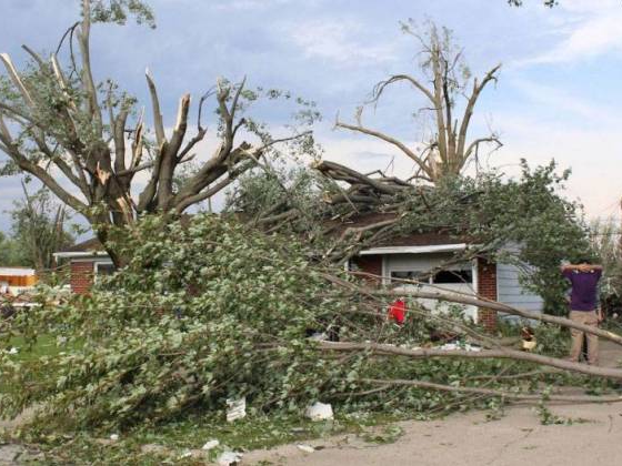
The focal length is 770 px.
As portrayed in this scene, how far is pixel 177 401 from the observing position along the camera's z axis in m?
7.14

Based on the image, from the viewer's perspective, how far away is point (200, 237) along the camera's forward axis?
9287 mm

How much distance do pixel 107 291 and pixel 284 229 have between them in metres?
6.49

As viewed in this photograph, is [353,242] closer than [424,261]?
Yes

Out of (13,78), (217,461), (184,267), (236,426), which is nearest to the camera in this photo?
(217,461)

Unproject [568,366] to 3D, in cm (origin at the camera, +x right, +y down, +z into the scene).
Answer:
(258, 135, 790)

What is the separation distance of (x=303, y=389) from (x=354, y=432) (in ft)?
2.50

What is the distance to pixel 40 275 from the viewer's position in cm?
971

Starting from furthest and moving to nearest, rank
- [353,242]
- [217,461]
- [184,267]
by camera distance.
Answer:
1. [353,242]
2. [184,267]
3. [217,461]

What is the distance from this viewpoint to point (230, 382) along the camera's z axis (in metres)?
7.75

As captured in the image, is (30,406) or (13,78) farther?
(13,78)

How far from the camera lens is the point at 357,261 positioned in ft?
63.3

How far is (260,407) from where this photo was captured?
24.7 feet

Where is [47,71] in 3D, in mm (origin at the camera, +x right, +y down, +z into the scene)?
(-5918, -3628, 17136)

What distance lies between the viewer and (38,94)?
1643cm

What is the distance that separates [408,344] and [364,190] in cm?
996

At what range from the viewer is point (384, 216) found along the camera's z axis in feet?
58.4

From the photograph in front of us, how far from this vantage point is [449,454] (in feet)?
20.0

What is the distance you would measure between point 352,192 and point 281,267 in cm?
934

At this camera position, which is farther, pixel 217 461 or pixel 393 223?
pixel 393 223

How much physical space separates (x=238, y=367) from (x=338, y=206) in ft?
33.1

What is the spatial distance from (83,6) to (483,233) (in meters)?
10.9

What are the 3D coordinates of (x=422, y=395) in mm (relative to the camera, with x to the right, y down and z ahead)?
(1148, 1676, 8030)
